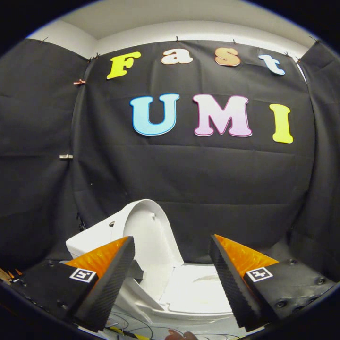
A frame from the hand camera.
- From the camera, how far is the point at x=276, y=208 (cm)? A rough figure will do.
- About 78 centimeters
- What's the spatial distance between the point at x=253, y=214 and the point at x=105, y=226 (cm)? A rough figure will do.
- About 82 centimeters
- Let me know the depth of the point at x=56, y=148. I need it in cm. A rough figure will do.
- About 87 centimeters
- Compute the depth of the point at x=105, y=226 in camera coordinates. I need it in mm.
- About 401 millimeters
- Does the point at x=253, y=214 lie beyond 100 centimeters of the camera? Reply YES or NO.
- NO
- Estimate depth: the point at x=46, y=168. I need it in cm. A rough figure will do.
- About 80 centimeters
